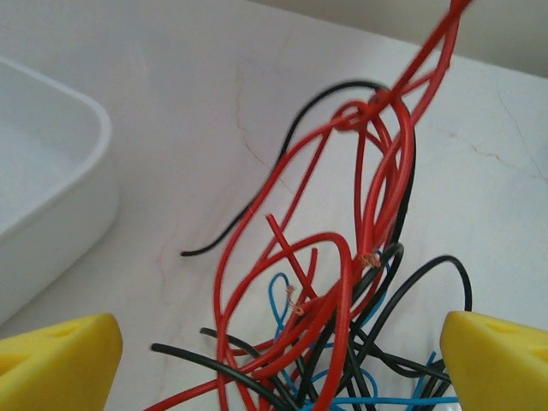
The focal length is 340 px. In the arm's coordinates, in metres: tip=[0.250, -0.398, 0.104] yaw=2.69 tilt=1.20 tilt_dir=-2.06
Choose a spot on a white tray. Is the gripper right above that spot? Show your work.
White tray: pixel (57, 186)
Where the gripper would land: (265, 405)
Offset right in the picture ≈ -0.097 m
Offset up in the picture ≈ 0.070 m
Picture right, in the arm's axes = (cos(yaw), sin(yaw)) = (cos(2.69), sin(2.69)) = (-0.900, 0.436)
Picture up, in the arm's axes = (-sin(yaw), cos(yaw)) = (-0.436, -0.900)
Move = offset right * picture right + offset up * picture up = -0.097 * (-0.900, 0.436) + 0.070 * (-0.436, -0.900) = (0.057, -0.105) m
New position = tip + move = (0.250, -0.398) + (0.057, -0.105) = (0.307, -0.503) m
Length of the move = sqrt(0.057^2 + (-0.105)^2) = 0.119 m
Lined up (within 0.02 m)? 0.119 >= 0.02, so no
